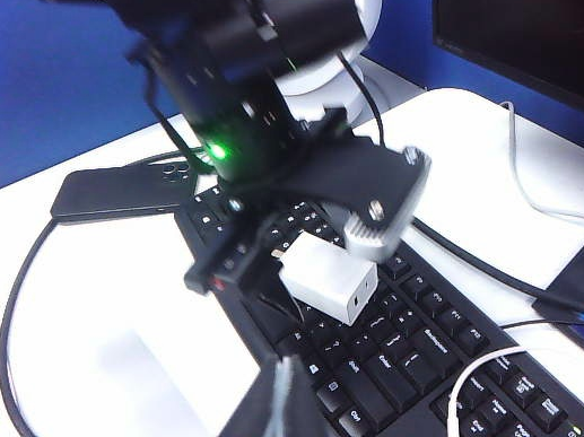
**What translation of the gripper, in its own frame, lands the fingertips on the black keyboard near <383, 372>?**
0.042 meters to the right, 0.227 meters down, 0.167 meters forward.

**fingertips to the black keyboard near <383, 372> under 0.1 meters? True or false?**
False.

